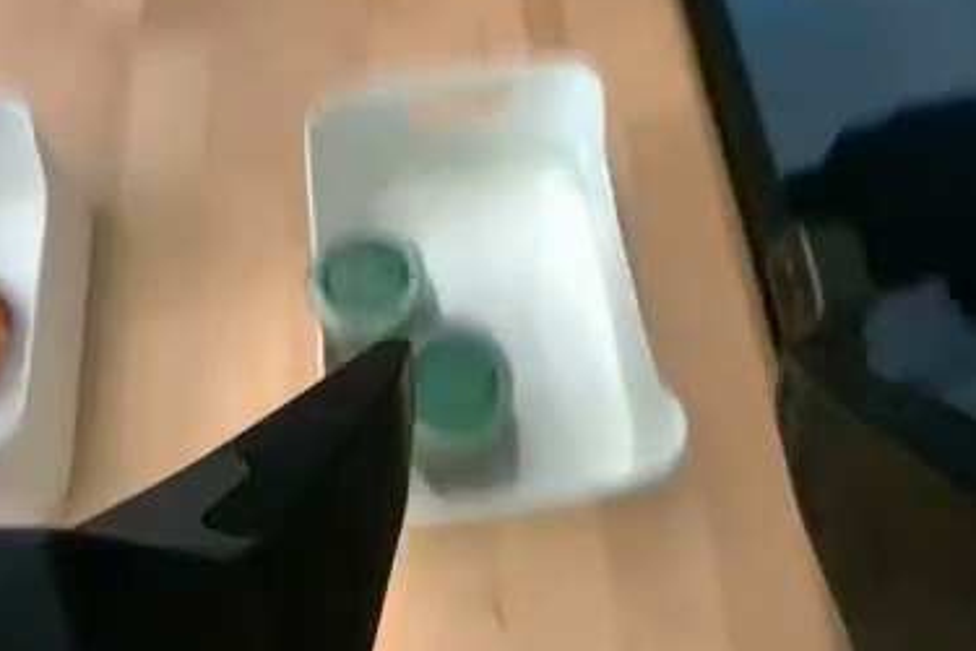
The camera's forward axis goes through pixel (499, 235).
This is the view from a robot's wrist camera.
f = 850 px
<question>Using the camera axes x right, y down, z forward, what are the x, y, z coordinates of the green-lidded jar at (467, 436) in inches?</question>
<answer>-0.4, 2.7, 11.3</answer>
